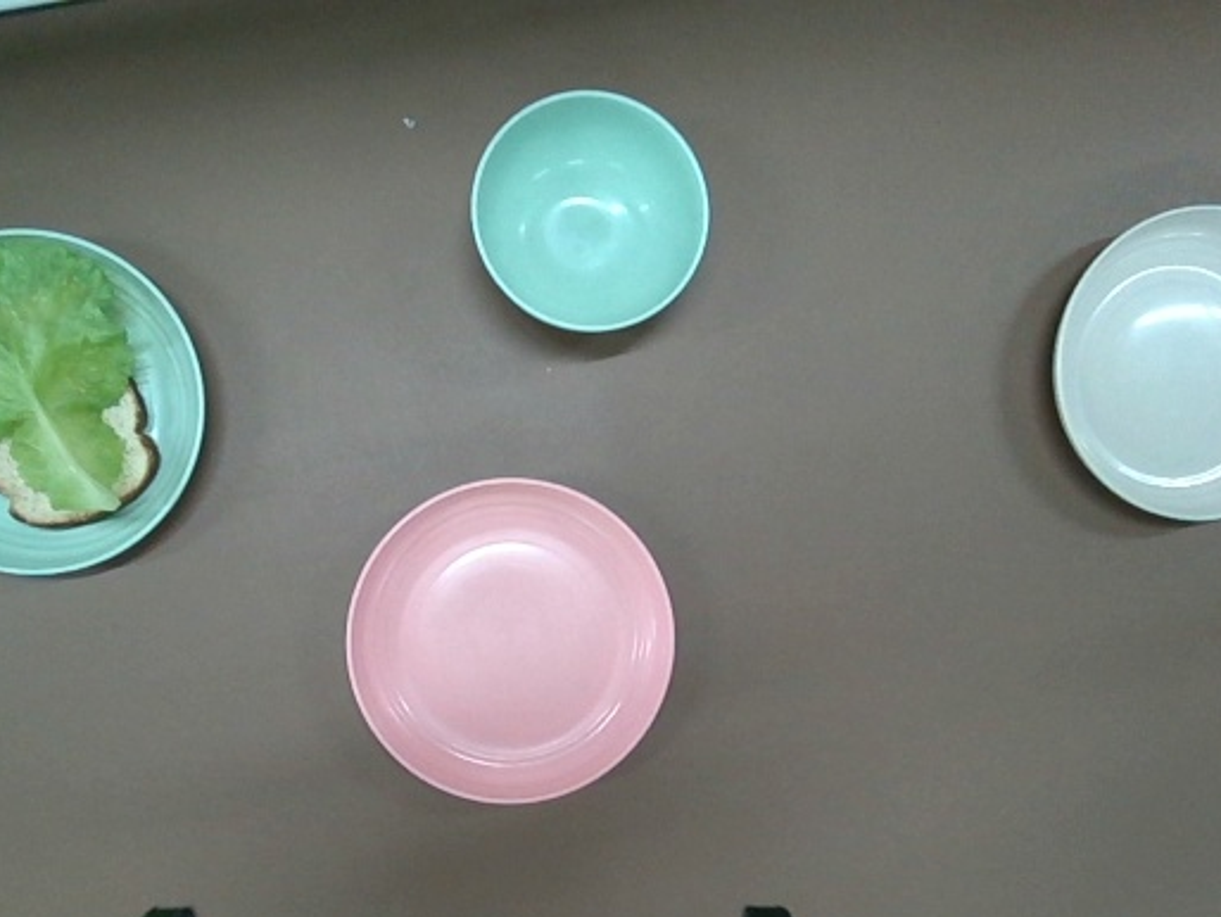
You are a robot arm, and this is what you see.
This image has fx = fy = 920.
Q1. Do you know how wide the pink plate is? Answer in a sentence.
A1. I'd estimate 19.8 cm.

